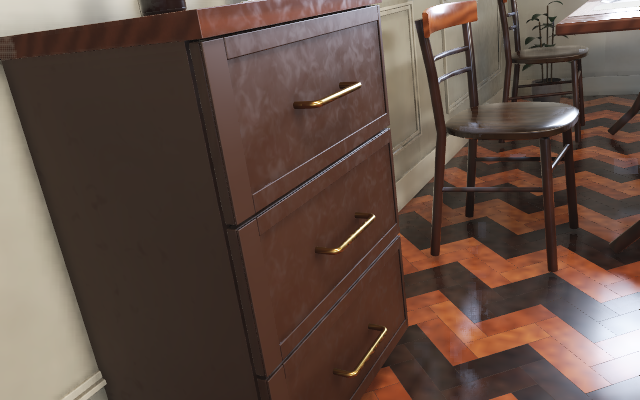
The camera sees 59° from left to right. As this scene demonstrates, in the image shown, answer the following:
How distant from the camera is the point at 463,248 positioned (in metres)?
1.989

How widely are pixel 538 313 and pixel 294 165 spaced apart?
0.983 meters

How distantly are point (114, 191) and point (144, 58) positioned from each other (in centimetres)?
23.5

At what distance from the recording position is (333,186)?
3.382 ft

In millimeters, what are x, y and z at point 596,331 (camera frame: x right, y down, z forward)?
(707, 336, 1452)

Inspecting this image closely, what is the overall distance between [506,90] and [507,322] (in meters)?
1.756

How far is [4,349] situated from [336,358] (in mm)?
574

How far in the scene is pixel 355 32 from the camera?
3.513 ft

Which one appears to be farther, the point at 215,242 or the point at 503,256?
the point at 503,256

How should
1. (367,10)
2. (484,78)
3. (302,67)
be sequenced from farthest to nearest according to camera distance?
1. (484,78)
2. (367,10)
3. (302,67)

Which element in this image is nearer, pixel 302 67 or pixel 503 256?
pixel 302 67

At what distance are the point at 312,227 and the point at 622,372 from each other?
33.45 inches

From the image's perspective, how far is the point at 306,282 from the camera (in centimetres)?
96.7

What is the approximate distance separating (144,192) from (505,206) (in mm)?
1759

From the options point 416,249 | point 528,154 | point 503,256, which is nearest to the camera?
point 503,256

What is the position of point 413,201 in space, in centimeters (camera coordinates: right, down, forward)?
(40.8, 0.7, 247.6)

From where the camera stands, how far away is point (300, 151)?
0.926m

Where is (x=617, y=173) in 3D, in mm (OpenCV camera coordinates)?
(1293, -115, 2469)

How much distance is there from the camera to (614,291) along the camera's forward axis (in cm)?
161.2

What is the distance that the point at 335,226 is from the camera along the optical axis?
1047 mm

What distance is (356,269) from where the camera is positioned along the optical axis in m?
1.123

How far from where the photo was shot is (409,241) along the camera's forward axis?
2.101 m

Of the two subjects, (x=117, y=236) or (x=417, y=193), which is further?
(x=417, y=193)
